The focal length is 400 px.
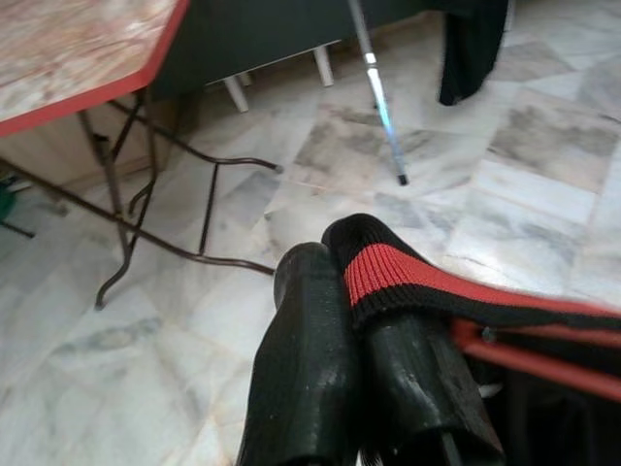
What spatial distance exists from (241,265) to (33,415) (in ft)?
2.205

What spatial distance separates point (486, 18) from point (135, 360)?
4.207 feet

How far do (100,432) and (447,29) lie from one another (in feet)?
4.253

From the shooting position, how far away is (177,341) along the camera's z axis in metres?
1.052

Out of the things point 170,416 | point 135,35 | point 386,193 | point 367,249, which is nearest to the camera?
point 367,249

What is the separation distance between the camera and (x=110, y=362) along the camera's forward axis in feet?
3.520

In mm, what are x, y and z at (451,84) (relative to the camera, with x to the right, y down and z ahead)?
(380, -408, 1096)

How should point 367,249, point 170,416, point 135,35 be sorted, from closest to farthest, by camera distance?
point 367,249
point 135,35
point 170,416

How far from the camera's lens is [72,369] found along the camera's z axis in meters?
1.096

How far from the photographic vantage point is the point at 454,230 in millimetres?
1017

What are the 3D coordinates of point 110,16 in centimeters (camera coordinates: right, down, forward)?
(-32.8, -34.8, 63.5)

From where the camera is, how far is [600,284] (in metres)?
0.840

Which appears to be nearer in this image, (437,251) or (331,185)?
(437,251)

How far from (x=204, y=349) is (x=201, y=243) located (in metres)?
0.279

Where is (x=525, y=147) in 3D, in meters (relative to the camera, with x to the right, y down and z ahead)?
(0.598, -0.241, 1.120)

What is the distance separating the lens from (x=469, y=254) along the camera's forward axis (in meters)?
0.964

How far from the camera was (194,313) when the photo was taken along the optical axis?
109.4cm

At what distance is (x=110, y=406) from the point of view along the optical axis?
3.239 feet

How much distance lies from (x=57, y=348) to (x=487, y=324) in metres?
1.386

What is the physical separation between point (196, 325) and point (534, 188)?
95.8cm

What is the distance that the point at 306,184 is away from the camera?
1.296 m

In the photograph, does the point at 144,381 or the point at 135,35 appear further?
the point at 144,381
